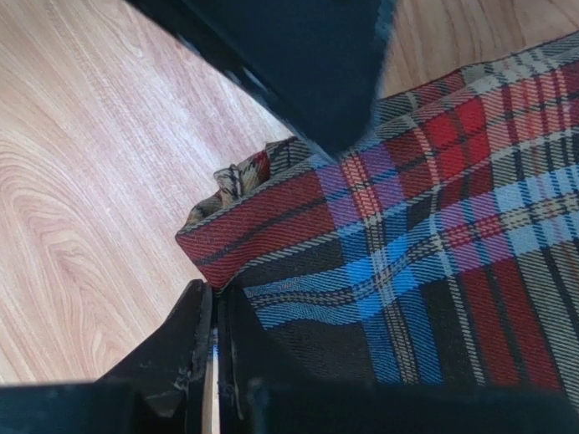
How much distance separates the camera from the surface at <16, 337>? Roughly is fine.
0.24 m

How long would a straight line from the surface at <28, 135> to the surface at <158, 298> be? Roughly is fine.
0.09 m

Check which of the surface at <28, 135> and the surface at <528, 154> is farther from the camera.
the surface at <28, 135>

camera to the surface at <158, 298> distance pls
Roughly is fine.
0.22 m

